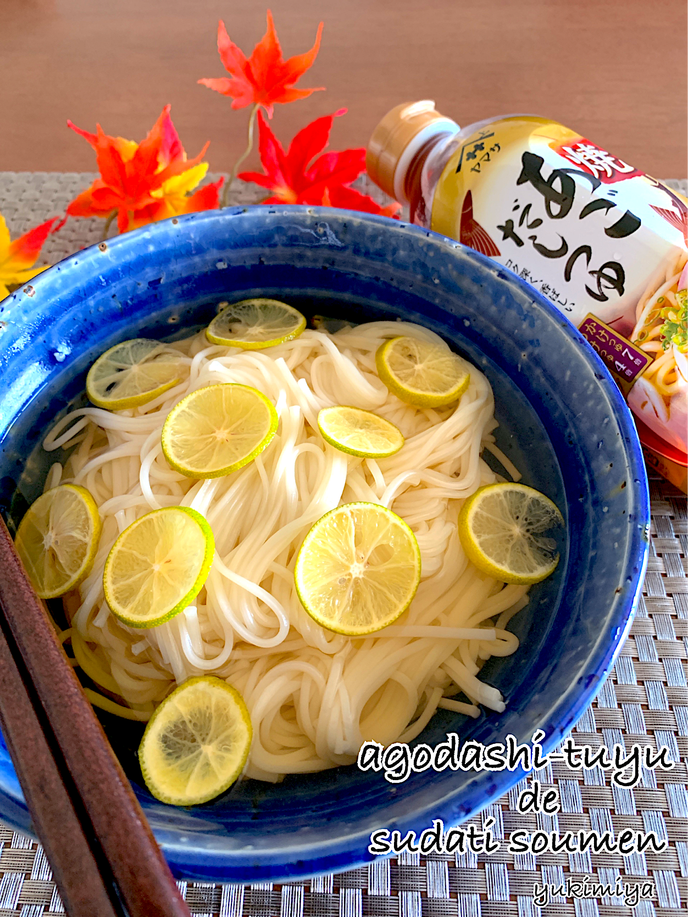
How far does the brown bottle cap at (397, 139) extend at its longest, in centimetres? Maybe 3.8 centimetres.
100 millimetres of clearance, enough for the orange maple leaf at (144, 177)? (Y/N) Y
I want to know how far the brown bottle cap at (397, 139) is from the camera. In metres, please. I'd say 0.322 metres.
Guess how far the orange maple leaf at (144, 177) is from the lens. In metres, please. Roughly 0.311 metres from the viewpoint.
